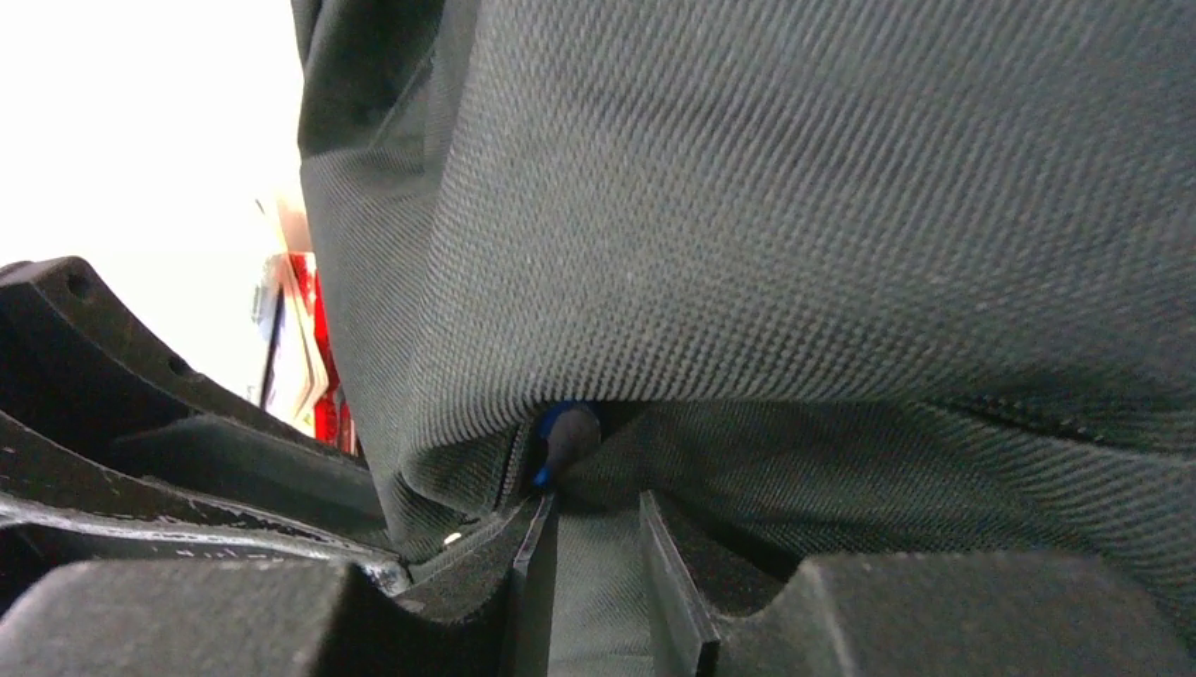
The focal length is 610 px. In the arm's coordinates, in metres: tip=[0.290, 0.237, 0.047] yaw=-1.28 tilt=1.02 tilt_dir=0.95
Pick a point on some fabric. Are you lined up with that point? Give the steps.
Fabric: pixel (803, 224)
Where the gripper would land if it went straight down: (599, 497)
Offset right in the image ≈ 0.071 m
Offset up in the image ≈ 0.049 m
Image right, in the arm's axes = (cos(yaw), sin(yaw)) = (cos(-1.28), sin(-1.28)) = (0.287, -0.958)
Image up, in the arm's axes = (-sin(yaw), cos(yaw)) = (0.958, 0.287)
Move = offset right * image right + offset up * image up = 0.071 * (0.287, -0.958) + 0.049 * (0.958, 0.287) = (0.067, -0.054) m
New position = tip + move = (0.290, 0.237) + (0.067, -0.054) = (0.357, 0.183) m
Distance to move = sqrt(0.067^2 + (-0.054)^2) = 0.086 m
Lined up (within 0.02 m)? 0.086 >= 0.02, so no
